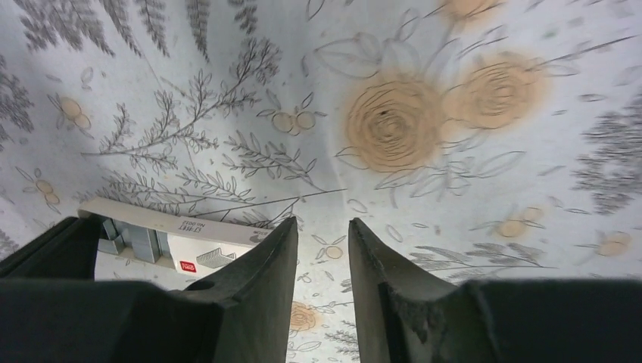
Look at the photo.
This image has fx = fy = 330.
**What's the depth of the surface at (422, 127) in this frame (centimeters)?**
13.8 centimeters.

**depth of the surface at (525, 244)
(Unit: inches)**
6.3 inches.

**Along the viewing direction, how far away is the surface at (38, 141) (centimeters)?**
17.0 centimeters.

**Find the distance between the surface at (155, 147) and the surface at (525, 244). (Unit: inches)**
7.5 inches.

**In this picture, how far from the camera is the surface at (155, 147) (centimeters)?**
16.2 centimeters.

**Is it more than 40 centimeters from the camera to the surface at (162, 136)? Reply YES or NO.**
NO.

